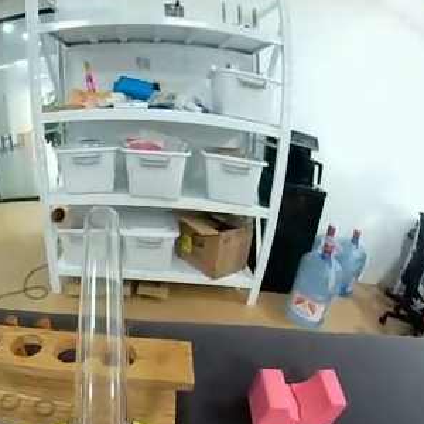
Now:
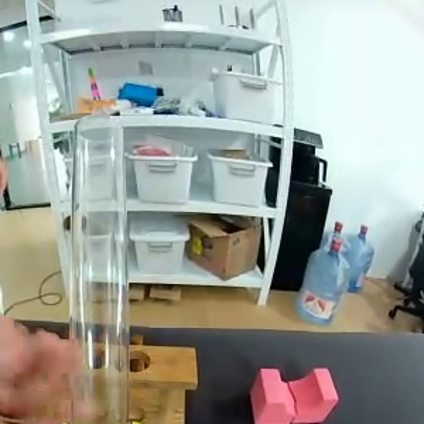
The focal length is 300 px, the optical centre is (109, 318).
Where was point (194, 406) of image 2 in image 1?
[186, 409]
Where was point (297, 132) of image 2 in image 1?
[294, 133]
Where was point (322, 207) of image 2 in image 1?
[316, 209]
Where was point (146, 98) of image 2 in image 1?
[141, 92]
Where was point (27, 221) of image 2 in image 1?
[15, 213]
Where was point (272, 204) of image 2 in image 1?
[265, 204]
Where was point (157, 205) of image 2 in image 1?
[148, 200]
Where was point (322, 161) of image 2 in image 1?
[318, 164]
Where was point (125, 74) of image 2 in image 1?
[121, 67]
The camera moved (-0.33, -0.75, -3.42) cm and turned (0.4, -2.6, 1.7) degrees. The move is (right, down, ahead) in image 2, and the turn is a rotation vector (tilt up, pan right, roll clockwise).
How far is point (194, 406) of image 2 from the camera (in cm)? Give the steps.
Same point in image 1: (186, 409)
Lens distortion: too large to triangulate
Depth by eye: about 27.6 cm
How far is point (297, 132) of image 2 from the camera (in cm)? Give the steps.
Same point in image 1: (294, 133)
Lens distortion: too large to triangulate
Depth by eye: about 124.4 cm
